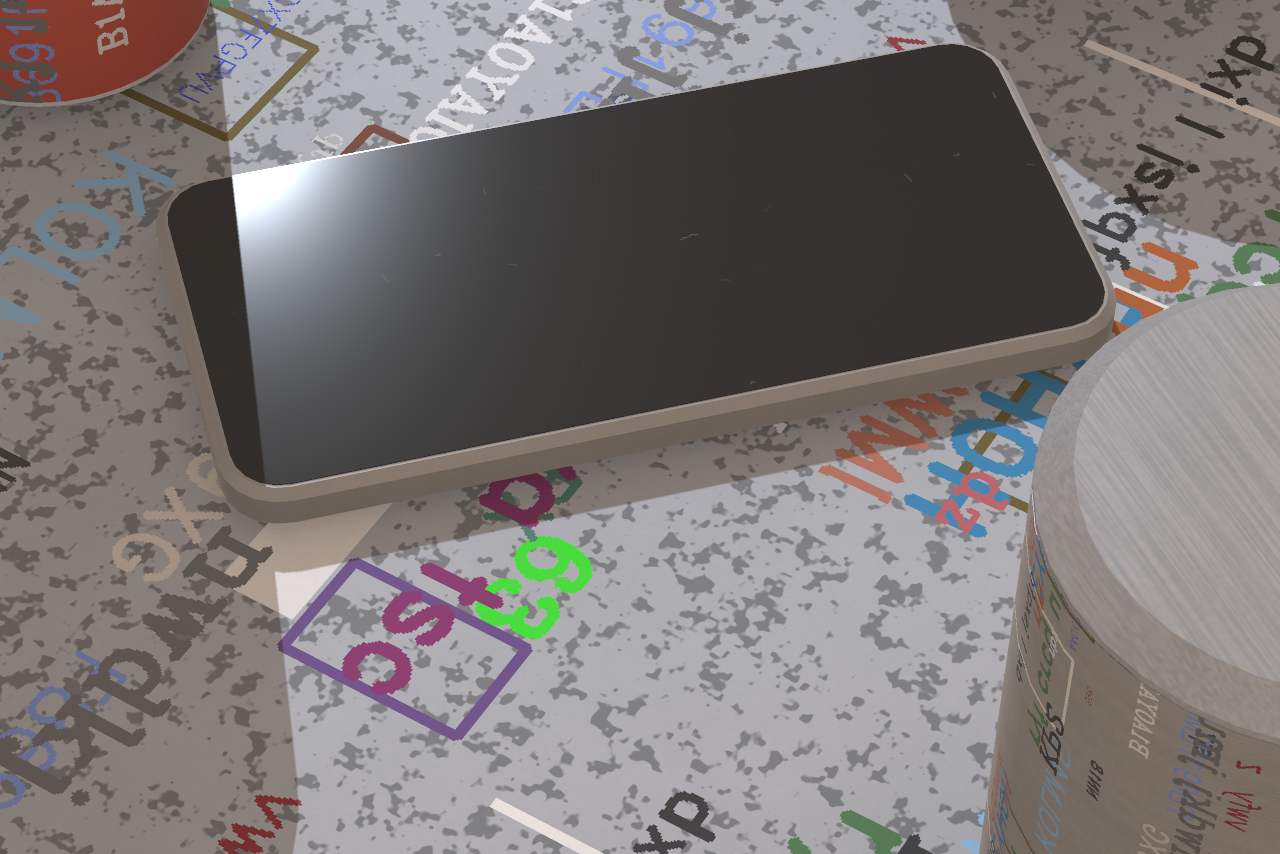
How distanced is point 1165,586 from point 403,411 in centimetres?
19.0

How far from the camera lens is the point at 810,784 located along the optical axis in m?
0.52

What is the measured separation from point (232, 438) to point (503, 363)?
43 millimetres

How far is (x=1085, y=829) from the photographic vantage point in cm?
41.3

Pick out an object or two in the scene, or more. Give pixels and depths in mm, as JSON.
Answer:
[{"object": "phone", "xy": [624, 280], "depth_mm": 573}]

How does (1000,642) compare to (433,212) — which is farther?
(433,212)

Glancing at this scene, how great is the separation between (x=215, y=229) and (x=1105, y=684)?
0.743 ft

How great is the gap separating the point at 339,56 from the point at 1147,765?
263 mm

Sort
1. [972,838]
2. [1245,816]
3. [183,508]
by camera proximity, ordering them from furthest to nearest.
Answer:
[183,508] → [972,838] → [1245,816]

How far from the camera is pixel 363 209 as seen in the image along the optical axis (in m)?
0.58

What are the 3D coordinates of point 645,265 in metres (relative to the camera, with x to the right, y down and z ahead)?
(0.001, -0.025, 0.575)

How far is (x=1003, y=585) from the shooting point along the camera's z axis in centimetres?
54.5

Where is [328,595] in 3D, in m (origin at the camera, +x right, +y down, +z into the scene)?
(-0.046, 0.025, 0.542)

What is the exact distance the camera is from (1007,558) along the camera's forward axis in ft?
1.80

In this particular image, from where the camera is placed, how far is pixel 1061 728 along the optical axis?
407mm

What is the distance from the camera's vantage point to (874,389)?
0.56 meters

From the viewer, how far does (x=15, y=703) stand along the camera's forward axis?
20.81 inches

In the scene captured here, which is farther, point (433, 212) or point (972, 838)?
point (433, 212)
